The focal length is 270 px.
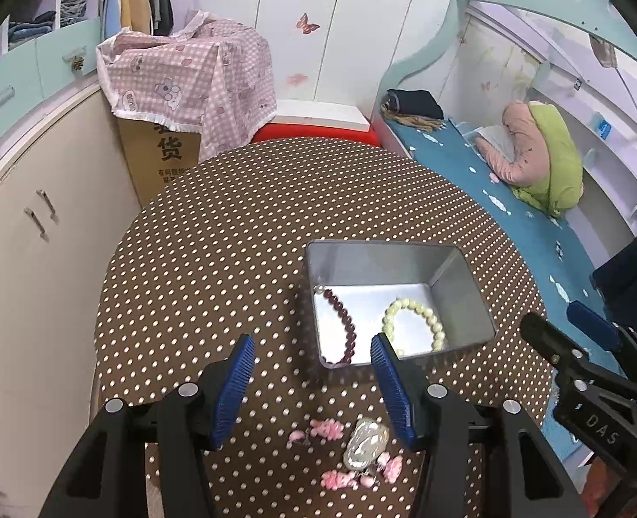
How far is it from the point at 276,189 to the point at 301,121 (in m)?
1.11

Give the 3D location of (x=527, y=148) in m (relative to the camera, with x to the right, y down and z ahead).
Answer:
(1.088, -0.592, 0.985)

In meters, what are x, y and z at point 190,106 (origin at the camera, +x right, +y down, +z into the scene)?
(-0.403, -0.492, 0.680)

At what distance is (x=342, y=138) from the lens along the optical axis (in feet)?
4.28

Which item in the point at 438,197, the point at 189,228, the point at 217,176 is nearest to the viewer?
the point at 189,228

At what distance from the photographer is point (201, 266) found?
0.811ft

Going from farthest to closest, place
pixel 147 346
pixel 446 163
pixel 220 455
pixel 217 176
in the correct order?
pixel 446 163 → pixel 217 176 → pixel 147 346 → pixel 220 455

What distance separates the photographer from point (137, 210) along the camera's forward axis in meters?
1.00

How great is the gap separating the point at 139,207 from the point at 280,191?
104.7 cm

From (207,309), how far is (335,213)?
186 mm

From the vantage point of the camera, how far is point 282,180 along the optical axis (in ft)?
1.14

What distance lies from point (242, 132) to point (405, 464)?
1082 millimetres

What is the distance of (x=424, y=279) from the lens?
26.3 centimetres

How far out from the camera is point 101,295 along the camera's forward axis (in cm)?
20.3

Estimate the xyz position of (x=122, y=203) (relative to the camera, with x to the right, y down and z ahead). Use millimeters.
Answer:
(-804, -242, 863)

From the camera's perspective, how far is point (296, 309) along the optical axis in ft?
0.77

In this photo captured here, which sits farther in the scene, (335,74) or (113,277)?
(335,74)

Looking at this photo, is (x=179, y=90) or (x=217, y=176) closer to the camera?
(x=217, y=176)

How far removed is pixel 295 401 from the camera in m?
0.19

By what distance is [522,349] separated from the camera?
0.24m

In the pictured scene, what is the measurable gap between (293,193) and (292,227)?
62 mm

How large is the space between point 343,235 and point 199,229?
164mm

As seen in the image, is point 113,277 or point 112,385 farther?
point 113,277
